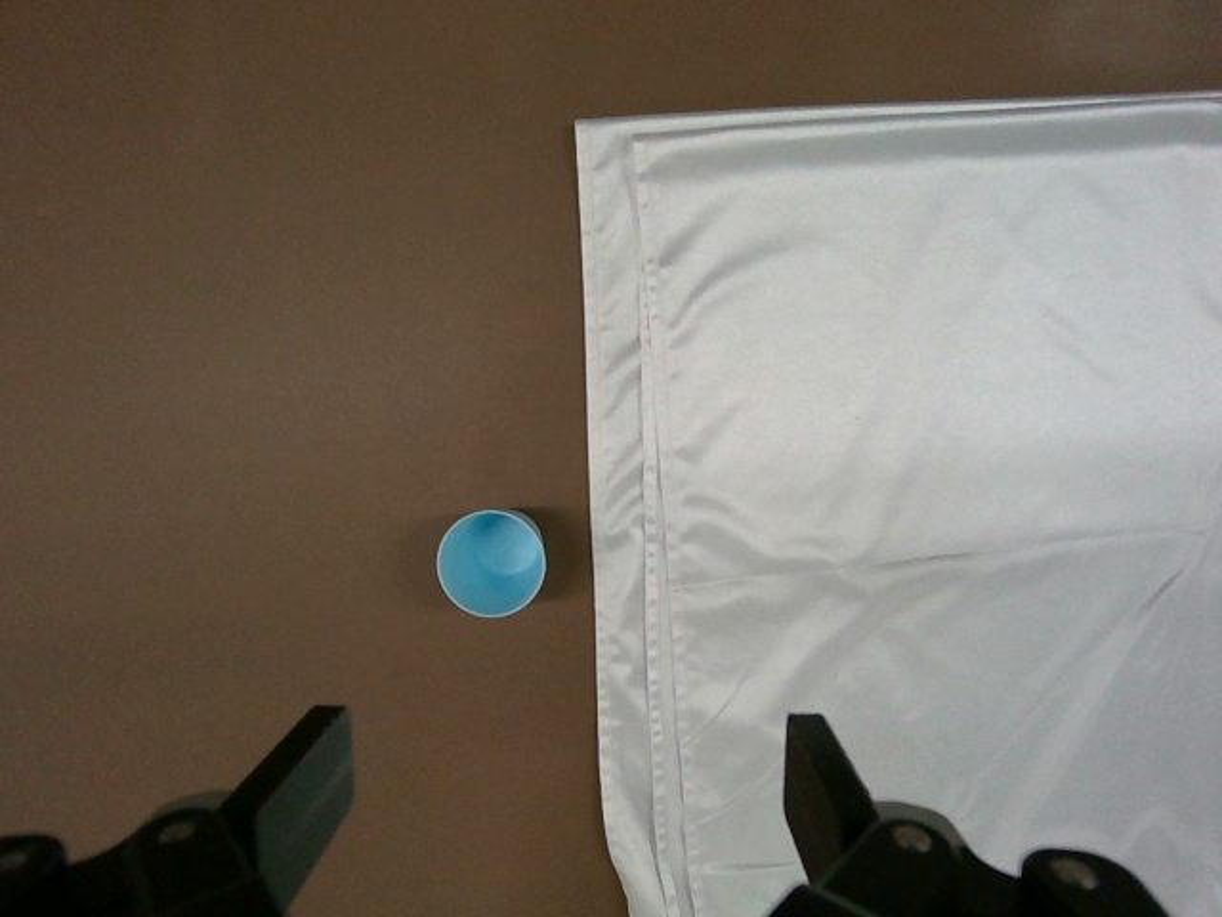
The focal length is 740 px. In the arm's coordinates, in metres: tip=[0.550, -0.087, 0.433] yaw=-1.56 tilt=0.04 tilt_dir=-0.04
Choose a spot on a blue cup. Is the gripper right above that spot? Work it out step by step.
Blue cup: at (489, 554)
Spot straight below the gripper: (604, 520)
Error right in the image ≈ -0.093 m
Error up in the image ≈ -0.026 m
Image right, in the arm's axes = (cos(yaw), sin(yaw)) = (cos(-1.56), sin(-1.56)) = (0.011, -1.000)
Image up, in the arm's axes = (-sin(yaw), cos(yaw)) = (1.000, 0.011)
Move = error right × image right + error up × image up = -0.093 × (0.011, -1.000) + (-0.026) × (1.000, 0.011) = (-0.027, 0.093) m
Goal = tip + move = (0.550, -0.087) + (-0.027, 0.093) = (0.523, 0.006) m
Distance to move = √((-0.027)² + 0.093²) = 0.097 m
Lined up (within 0.02 m)? 0.097 ≥ 0.02, so no
